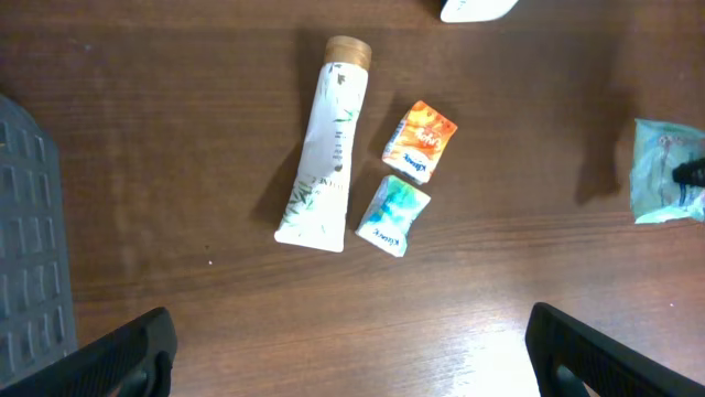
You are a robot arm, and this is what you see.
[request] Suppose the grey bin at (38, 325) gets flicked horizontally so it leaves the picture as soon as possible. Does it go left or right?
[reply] left
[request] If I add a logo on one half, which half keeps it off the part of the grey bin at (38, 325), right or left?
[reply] right
